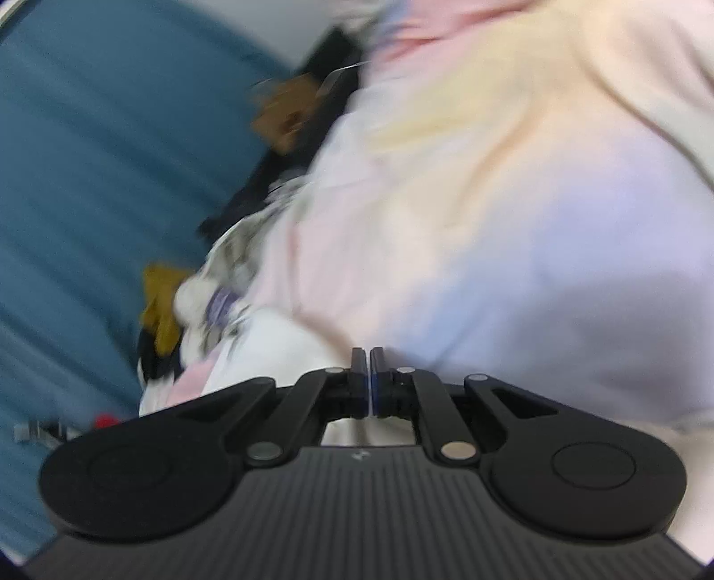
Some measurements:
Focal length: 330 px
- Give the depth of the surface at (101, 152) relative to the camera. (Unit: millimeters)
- 1002 millimeters
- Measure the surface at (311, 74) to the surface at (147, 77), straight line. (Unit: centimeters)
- 79.6 centimeters
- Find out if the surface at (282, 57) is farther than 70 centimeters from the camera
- yes
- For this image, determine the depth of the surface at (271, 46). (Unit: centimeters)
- 138.8 centimeters
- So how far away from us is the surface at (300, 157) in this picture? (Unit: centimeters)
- 70.8 centimeters
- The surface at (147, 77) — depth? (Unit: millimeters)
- 1067 millimeters
